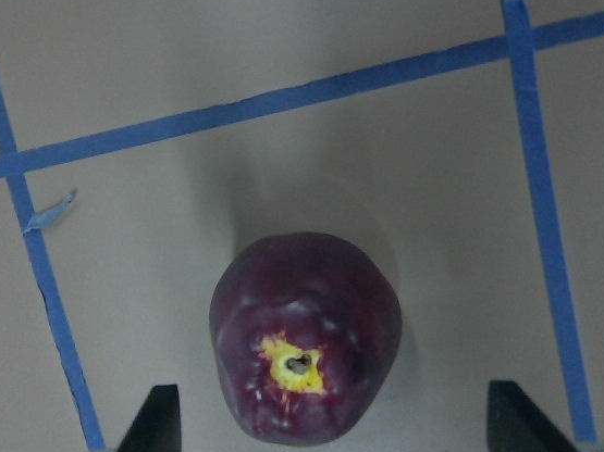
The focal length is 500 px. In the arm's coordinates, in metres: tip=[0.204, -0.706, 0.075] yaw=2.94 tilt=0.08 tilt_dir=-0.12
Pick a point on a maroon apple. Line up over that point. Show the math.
Maroon apple: pixel (306, 316)
Going straight down, the gripper lands at: (331, 371)
Gap right in the picture ≈ -0.009 m
Gap up in the picture ≈ 0.020 m
Picture right, in the arm's axes = (cos(yaw), sin(yaw)) = (cos(2.94), sin(2.94)) = (-0.980, 0.200)
Picture up, in the arm's axes = (-sin(yaw), cos(yaw)) = (-0.200, -0.980)
Move = gap right × picture right + gap up × picture up = -0.009 × (-0.980, 0.200) + 0.020 × (-0.200, -0.980) = (0.005, -0.021) m
Target = tip + move = (0.204, -0.706) + (0.005, -0.021) = (0.209, -0.727) m
Distance to move = √(0.005² + (-0.021)²) = 0.022 m
Lined up before the move (within 0.02 m)? 0.022 ≥ 0.02, so no
